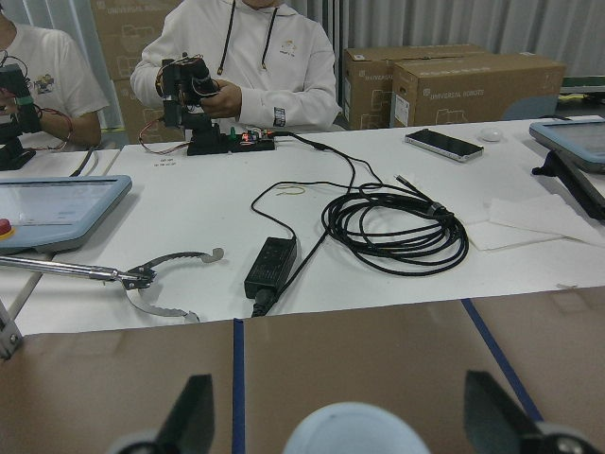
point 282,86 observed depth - 1290 mm
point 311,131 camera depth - 1302 mm
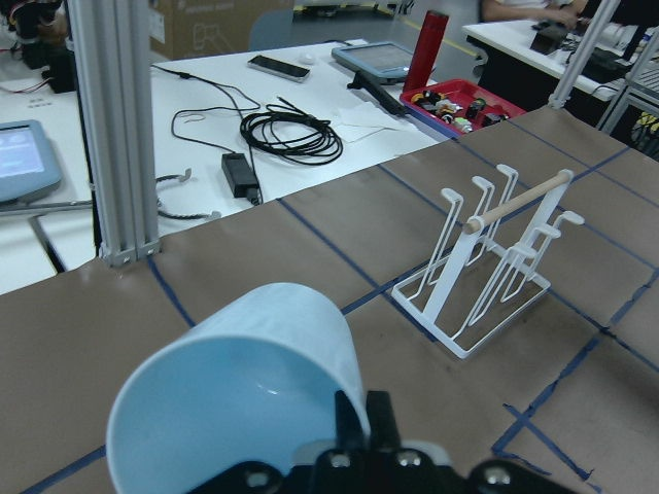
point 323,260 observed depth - 690 mm
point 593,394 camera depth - 601 mm
